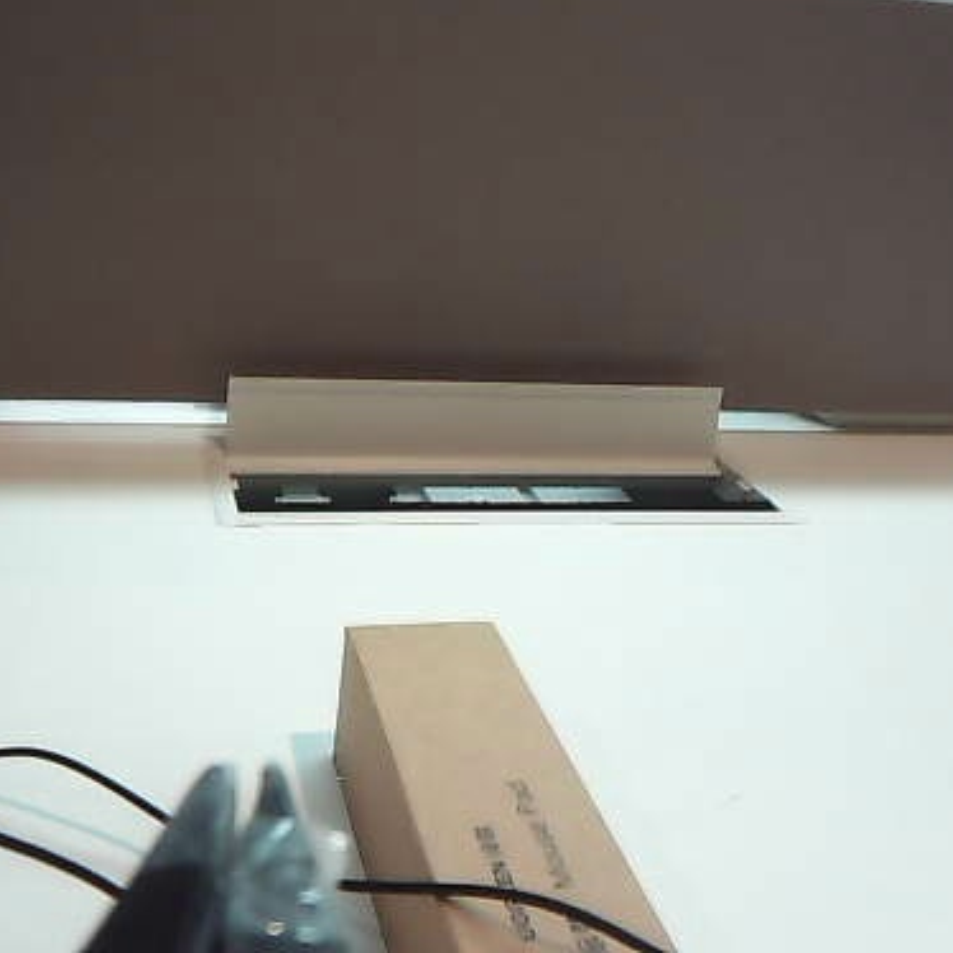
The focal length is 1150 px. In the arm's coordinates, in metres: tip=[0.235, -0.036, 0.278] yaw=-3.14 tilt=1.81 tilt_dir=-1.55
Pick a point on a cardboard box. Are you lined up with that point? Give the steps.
Cardboard box: pixel (465, 788)
Going straight down, the gripper lands: below the image
Error right in the image ≈ 0.056 m
Error up in the image ≈ 0.264 m
Image right, in the arm's axes = (cos(yaw), sin(yaw)) = (cos(-3.14), sin(-3.14)) = (-1.000, -0.002)
Image up, in the arm's axes = (-sin(yaw), cos(yaw)) = (0.002, -1.000)
Move = error right · image right + error up · image up = 0.056 · (-1.000, -0.002) + 0.264 · (0.002, -1.000) = (-0.055, -0.264) m
Target = tip + move = (0.235, -0.036) + (-0.055, -0.264) = (0.180, -0.300) m
Distance to move = √((-0.055)² + (-0.264)²) = 0.270 m
Lined up (within 0.02 m)? 0.270 ≥ 0.02, so no
